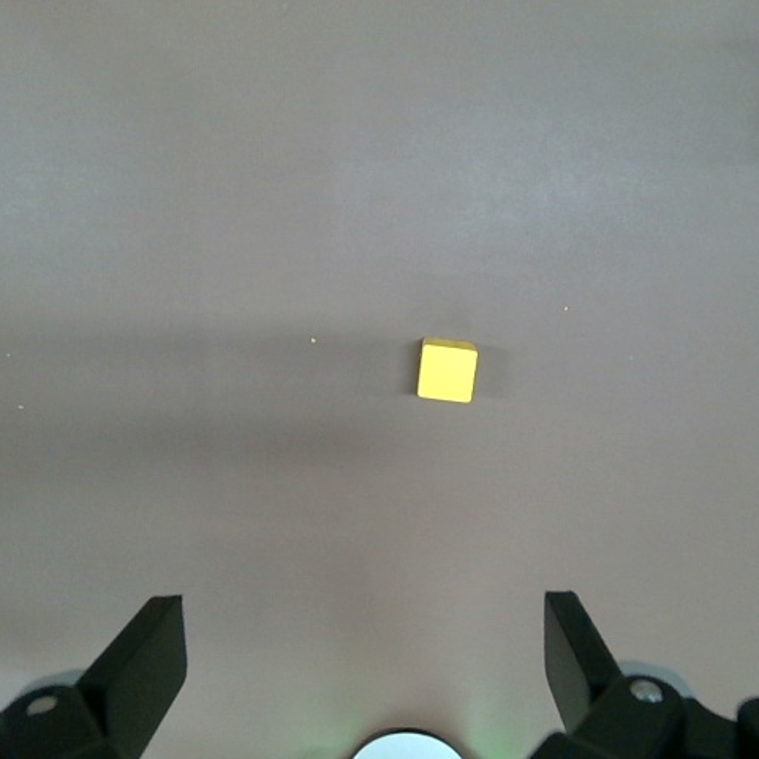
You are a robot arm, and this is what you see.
Operator: I'm about to grab the yellow block. How wide is it?
Robot: about 4.9 cm
Operator: What is the depth value of the yellow block?
Robot: about 55.6 cm
